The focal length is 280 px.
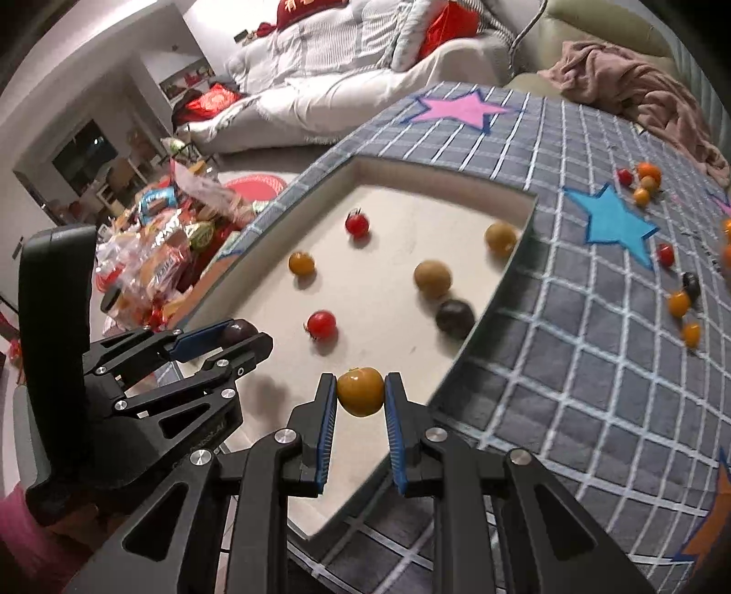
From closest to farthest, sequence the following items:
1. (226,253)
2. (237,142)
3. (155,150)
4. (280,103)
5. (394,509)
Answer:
(394,509) < (226,253) < (280,103) < (237,142) < (155,150)

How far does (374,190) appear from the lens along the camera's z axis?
287mm

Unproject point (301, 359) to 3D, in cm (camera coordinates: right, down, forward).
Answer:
(-4.2, 3.5, 20.5)

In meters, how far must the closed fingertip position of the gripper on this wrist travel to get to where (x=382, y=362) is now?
0.058

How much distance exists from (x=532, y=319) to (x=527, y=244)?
0.073m

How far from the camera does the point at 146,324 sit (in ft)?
1.718

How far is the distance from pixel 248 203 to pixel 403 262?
1.991 ft

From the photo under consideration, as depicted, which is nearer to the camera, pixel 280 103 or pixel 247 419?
pixel 247 419

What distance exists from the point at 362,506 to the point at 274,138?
5.985 ft

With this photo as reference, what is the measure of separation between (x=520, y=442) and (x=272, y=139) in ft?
6.121

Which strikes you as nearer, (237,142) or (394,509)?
(394,509)

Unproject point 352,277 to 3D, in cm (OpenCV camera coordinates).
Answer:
(-0.5, -2.9, 23.1)

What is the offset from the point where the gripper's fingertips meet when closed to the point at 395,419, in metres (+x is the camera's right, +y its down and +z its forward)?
(0.011, -0.002, -0.043)

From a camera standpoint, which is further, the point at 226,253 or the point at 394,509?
the point at 226,253

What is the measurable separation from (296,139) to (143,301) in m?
1.255

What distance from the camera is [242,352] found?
6.20 inches

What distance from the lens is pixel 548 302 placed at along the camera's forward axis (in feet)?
0.559

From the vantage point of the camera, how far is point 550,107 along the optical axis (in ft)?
1.049

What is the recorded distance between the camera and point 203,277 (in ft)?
0.978

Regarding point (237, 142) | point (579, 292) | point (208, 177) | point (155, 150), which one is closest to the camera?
point (579, 292)

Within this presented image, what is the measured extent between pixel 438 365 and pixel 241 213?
2.148 feet

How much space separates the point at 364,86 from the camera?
2.905ft

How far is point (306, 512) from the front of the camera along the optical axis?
14.0cm

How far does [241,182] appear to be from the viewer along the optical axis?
87.4cm

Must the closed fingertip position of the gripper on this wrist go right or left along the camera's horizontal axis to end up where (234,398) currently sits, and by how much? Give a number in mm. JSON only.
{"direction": "left", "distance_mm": 57}

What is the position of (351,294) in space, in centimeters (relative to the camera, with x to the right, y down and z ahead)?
(-0.6, -1.4, 22.2)

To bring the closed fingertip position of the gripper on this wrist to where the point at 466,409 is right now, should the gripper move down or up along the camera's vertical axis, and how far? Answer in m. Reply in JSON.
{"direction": "down", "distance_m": 0.022}
